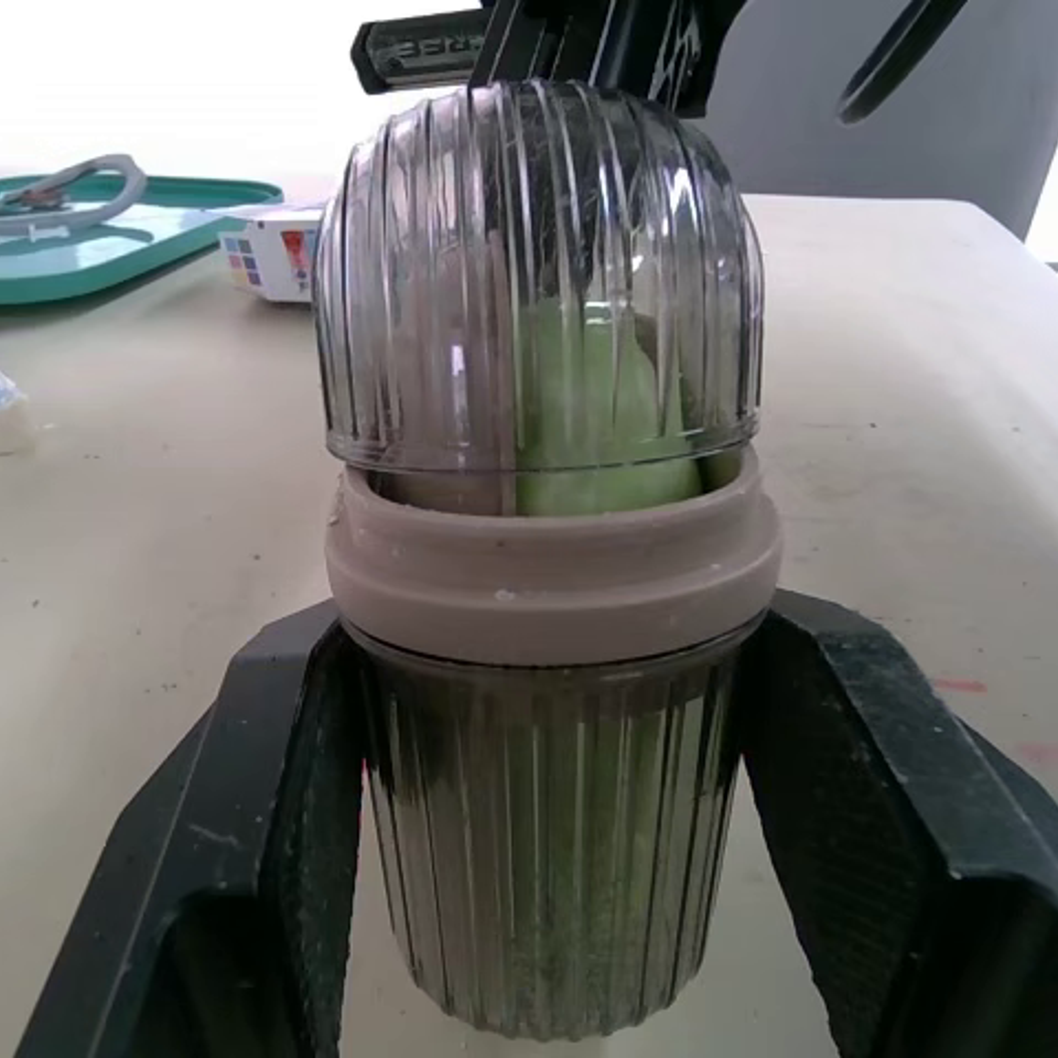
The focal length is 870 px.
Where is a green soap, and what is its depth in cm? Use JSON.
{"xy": [613, 417], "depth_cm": 6.8}
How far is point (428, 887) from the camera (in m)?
0.089
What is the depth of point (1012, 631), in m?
0.193
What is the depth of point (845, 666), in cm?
6.9
